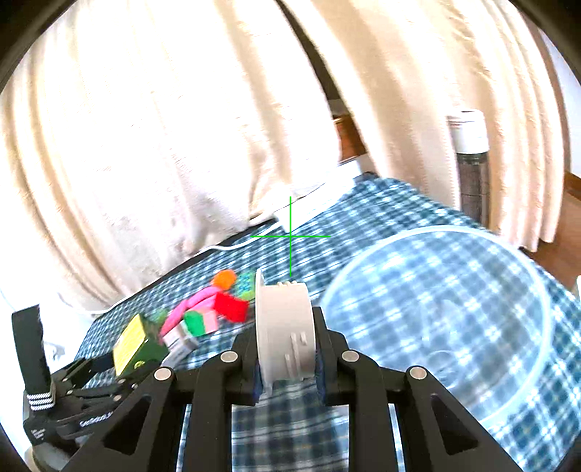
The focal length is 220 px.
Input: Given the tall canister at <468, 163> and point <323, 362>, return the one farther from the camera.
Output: tall canister at <468, 163>
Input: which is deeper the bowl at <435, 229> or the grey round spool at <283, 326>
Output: bowl
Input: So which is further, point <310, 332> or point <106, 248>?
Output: point <106, 248>
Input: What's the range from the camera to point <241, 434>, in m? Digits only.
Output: 0.161
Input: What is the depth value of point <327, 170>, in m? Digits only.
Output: 0.425
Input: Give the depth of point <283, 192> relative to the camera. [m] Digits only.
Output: 0.448
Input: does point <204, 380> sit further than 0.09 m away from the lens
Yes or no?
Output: No
